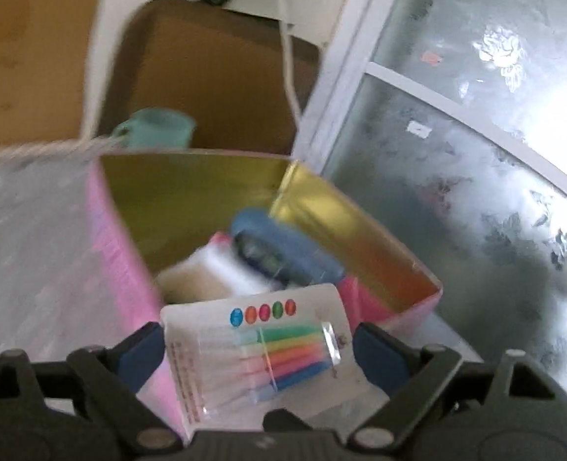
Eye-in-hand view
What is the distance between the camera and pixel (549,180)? 40.0 centimetres.
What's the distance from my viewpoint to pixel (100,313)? It's roughly 27.4 centimetres from the lens.
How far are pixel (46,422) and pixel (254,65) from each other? My estimate is 52.8 centimetres.
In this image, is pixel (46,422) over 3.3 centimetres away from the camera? yes
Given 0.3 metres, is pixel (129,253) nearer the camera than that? yes
